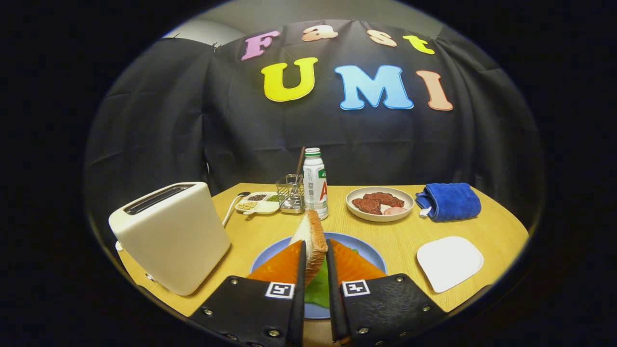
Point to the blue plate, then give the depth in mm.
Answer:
[373,253], 214 mm

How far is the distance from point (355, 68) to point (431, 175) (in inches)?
28.63

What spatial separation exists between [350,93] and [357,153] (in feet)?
1.109

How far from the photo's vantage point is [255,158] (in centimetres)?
76.5

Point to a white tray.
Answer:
(449, 262)

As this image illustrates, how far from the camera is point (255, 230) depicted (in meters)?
0.350

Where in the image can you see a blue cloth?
(449, 201)

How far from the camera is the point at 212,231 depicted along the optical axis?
0.217m

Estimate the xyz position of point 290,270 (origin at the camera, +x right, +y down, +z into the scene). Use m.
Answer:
(-0.015, 0.074, 0.087)

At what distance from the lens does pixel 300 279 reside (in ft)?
0.247

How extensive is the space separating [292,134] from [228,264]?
0.662 m

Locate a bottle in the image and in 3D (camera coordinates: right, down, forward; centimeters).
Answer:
[315,183], at (0.7, 1.9, 37.2)

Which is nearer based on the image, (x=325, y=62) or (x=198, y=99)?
(x=325, y=62)

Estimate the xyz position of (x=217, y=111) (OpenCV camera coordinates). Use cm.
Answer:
(-55.5, -43.6, 69.8)

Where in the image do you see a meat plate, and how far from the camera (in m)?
[380, 203], 0.426 m

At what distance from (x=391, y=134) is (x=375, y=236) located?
538mm

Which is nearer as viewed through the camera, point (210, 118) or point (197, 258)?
point (197, 258)

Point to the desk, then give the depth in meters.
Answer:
[409,231], 0.291 meters

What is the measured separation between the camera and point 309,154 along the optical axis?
0.365 metres

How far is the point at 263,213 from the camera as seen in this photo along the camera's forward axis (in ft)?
1.415

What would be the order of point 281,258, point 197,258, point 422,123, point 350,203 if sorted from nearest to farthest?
point 281,258 → point 197,258 → point 350,203 → point 422,123

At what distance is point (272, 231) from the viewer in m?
0.345

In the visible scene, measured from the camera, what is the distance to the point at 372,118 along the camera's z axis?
62.2cm
